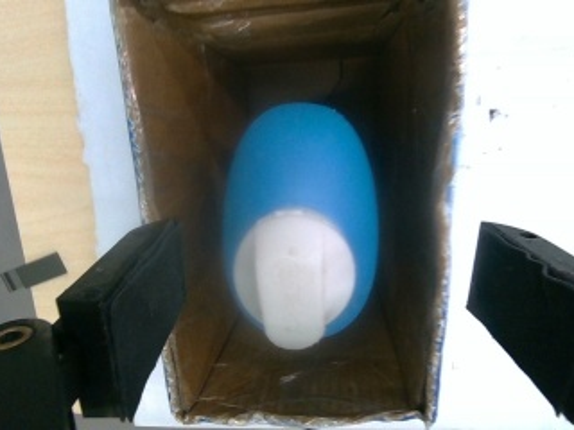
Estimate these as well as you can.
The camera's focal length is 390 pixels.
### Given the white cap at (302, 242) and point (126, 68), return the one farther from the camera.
point (126, 68)

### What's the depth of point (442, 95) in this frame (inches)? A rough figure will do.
approx. 5 in

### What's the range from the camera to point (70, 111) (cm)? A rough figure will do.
approx. 31 cm

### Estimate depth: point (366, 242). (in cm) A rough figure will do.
approx. 13 cm

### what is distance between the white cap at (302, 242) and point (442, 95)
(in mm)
approx. 64 mm

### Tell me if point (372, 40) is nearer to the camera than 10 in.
yes

